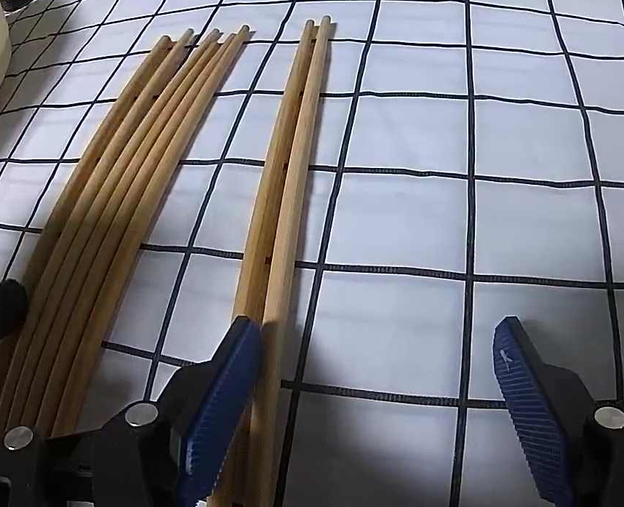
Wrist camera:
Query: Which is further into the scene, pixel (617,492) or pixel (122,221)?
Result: Probably pixel (122,221).
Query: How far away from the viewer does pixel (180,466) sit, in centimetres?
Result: It's about 7.3 cm away.
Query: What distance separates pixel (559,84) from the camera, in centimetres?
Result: Close to 15.9 cm.
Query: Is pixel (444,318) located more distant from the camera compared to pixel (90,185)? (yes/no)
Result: no
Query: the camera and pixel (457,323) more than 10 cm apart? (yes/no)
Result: yes
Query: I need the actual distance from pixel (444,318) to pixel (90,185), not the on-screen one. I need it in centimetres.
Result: Straight line: 15.1 cm.
